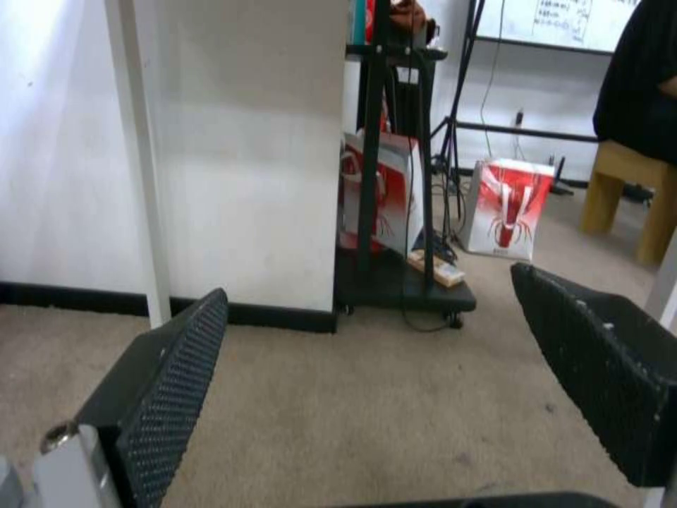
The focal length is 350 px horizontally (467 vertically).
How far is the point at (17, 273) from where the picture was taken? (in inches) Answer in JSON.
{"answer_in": 35.1}

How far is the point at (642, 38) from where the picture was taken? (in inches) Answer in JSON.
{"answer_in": 59.4}

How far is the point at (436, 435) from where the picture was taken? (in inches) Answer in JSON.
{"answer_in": 27.3}

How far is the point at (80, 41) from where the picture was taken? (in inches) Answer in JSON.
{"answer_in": 28.5}

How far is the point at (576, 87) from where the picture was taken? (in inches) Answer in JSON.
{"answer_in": 104.7}

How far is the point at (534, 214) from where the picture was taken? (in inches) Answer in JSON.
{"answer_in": 55.3}

